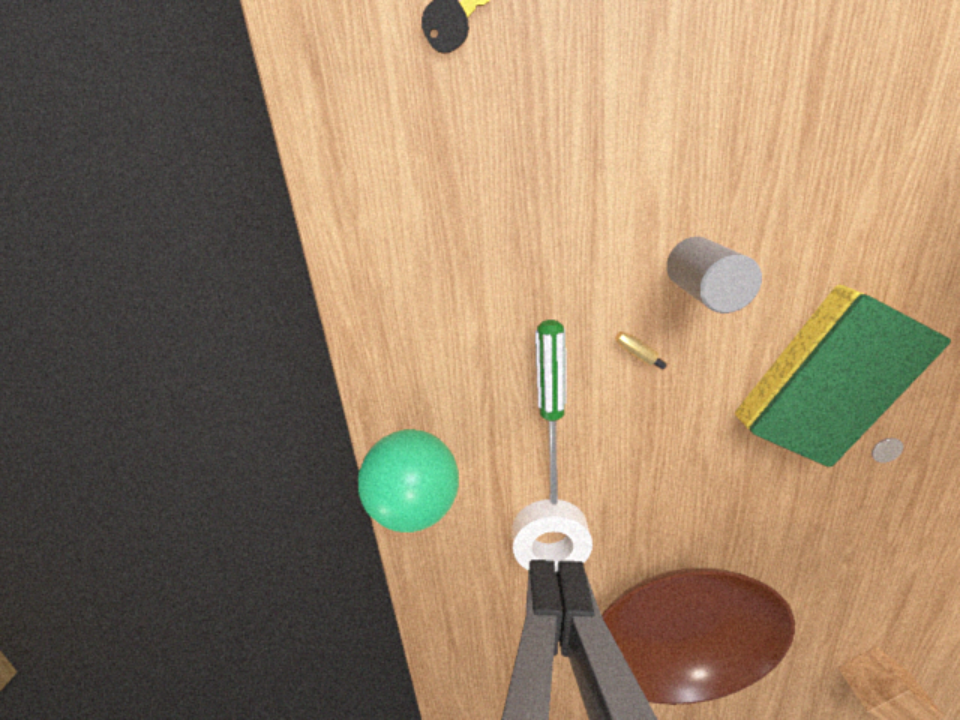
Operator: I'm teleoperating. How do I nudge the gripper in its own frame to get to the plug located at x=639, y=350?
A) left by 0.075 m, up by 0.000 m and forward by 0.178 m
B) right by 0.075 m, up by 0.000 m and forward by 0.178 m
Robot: B)
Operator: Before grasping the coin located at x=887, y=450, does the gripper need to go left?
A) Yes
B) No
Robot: B)
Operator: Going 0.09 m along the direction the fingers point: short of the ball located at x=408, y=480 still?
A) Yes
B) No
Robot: A)
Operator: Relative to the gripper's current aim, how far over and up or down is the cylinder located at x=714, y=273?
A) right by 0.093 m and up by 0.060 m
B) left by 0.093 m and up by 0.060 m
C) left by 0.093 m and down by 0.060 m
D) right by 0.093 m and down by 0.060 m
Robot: A)
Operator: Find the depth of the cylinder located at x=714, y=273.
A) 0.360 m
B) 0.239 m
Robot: B)
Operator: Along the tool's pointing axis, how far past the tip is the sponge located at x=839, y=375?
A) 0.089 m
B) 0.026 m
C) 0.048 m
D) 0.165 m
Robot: D)
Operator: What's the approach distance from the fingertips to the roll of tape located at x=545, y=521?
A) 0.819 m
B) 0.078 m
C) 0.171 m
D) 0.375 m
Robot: C)
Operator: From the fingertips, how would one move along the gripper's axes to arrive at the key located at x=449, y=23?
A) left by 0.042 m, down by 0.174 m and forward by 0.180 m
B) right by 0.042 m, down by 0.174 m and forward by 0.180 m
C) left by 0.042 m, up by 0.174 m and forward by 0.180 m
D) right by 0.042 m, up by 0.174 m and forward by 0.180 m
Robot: C)
